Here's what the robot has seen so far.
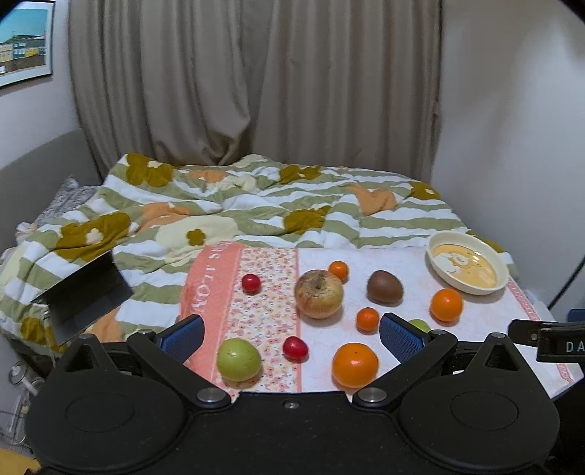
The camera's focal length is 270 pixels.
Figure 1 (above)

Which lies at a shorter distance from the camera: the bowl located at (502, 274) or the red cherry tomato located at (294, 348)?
The red cherry tomato
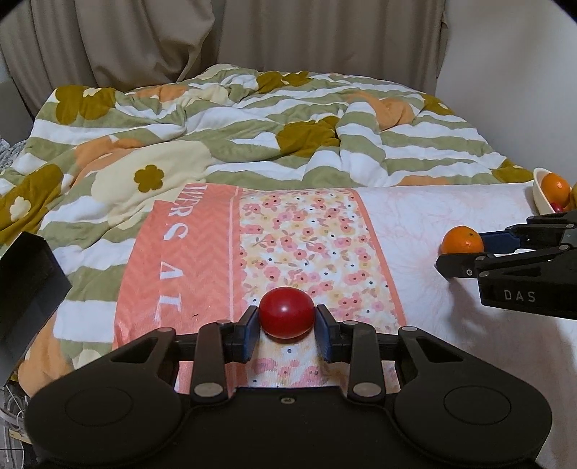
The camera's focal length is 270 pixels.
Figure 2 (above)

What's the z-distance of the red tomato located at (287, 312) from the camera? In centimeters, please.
About 14.3 centimetres
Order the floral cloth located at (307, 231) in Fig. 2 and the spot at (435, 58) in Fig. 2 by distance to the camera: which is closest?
The floral cloth located at (307, 231) in Fig. 2
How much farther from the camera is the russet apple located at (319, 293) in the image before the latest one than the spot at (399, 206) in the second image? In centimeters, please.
13.6 centimetres
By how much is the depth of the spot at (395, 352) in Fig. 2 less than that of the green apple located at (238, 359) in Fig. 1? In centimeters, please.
19.9 centimetres
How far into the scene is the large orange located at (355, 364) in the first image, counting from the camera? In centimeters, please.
About 29.2 centimetres
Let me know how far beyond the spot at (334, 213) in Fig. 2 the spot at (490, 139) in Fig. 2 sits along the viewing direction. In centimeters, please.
About 60.1 centimetres
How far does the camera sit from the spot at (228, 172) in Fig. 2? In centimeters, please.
About 53.7 centimetres
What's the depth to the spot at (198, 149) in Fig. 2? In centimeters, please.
About 54.3 centimetres
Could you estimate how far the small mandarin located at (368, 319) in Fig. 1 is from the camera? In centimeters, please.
About 37.0 centimetres
